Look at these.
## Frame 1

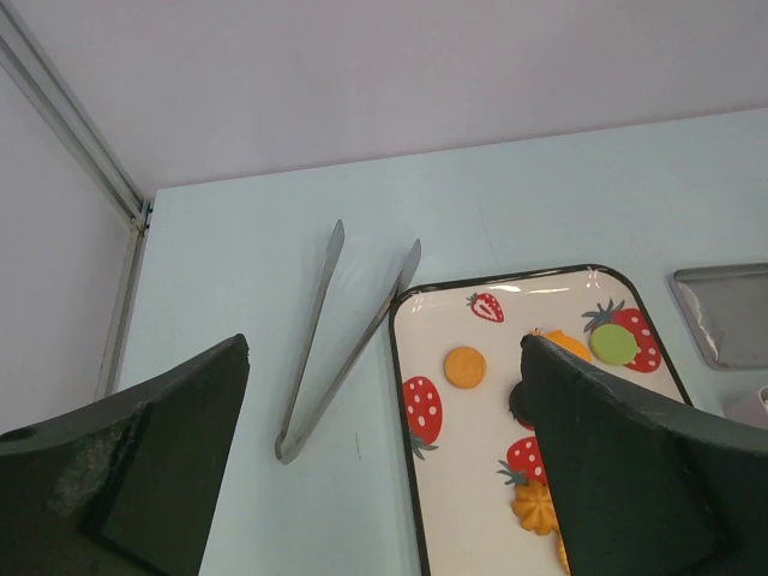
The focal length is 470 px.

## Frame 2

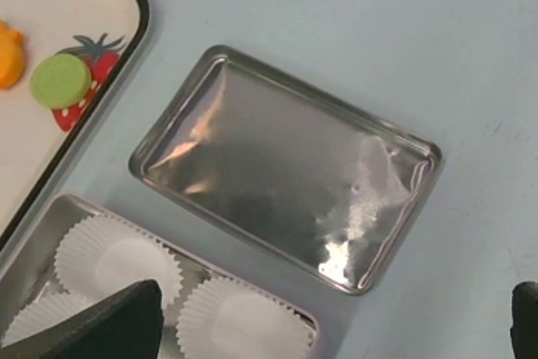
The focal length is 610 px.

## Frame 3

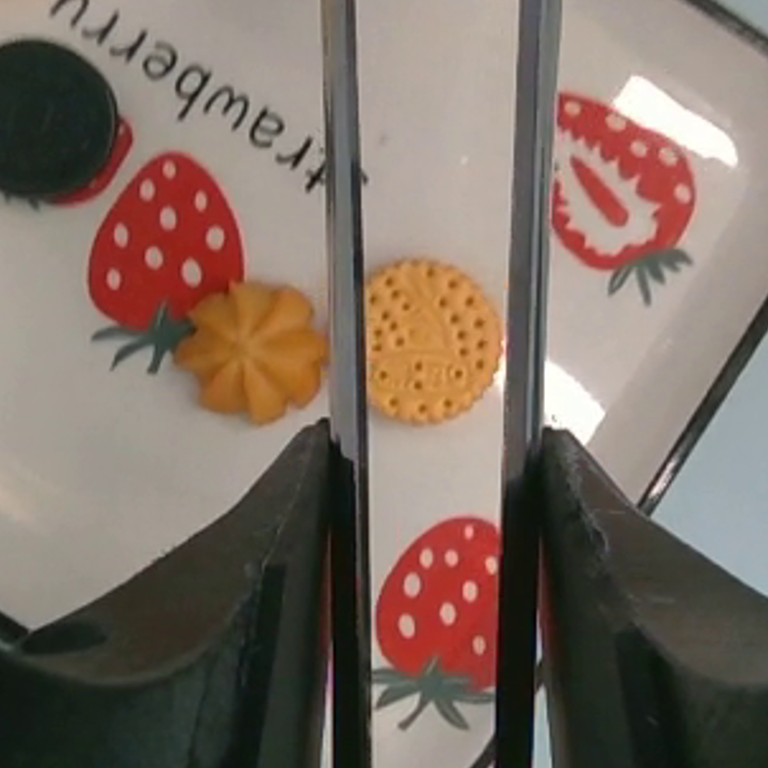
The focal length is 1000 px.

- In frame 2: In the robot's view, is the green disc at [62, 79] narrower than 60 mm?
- Yes
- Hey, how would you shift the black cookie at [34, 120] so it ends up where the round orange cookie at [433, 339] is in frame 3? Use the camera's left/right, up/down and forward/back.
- 115 mm right / 63 mm down / 5 mm forward
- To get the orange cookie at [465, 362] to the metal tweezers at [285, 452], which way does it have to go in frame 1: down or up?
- Down
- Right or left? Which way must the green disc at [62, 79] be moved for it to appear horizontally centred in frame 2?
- Right
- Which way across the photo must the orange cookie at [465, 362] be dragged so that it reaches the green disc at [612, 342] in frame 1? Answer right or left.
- Right
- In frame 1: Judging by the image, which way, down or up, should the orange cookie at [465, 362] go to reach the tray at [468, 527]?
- Down
